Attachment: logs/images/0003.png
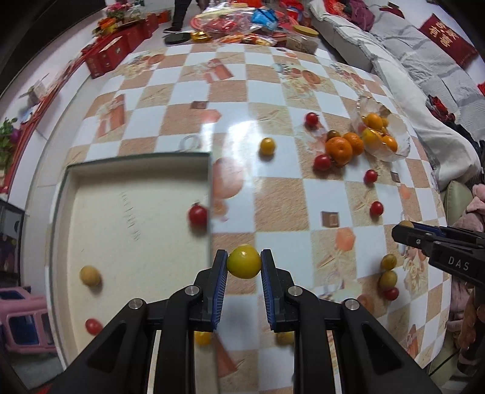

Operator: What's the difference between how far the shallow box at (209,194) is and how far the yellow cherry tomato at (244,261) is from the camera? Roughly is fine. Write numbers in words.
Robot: Eighty millimetres.
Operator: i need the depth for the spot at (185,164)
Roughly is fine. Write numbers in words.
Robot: One hundred ninety-seven millimetres.
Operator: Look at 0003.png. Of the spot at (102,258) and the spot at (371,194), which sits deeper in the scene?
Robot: The spot at (371,194).
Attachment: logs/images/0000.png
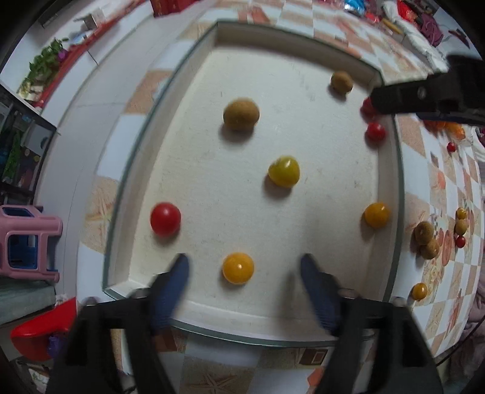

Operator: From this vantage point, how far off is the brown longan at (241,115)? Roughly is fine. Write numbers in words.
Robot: One hundred twenty-four millimetres.
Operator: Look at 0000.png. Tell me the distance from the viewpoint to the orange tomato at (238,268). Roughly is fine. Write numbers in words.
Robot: One hundred fourteen millimetres.
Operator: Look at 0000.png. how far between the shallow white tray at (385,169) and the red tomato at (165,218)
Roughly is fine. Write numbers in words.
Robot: One hundred ninety-four millimetres.
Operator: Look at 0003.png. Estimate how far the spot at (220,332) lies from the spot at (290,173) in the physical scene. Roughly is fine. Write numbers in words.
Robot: Two hundred one millimetres.
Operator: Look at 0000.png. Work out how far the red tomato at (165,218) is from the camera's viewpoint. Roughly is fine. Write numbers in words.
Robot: One hundred fifteen millimetres.
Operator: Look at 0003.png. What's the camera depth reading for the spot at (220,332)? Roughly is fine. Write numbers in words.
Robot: One hundred sixty-two millimetres.
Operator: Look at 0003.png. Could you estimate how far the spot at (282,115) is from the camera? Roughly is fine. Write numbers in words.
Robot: Two hundred fifty-five millimetres.
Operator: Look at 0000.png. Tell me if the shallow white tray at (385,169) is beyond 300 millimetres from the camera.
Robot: No.
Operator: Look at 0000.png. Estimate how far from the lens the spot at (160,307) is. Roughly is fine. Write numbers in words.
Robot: Seventy millimetres.
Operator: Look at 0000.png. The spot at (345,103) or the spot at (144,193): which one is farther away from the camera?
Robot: The spot at (345,103).
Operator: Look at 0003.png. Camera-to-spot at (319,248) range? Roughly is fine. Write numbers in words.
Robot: One hundred ninety-eight millimetres.
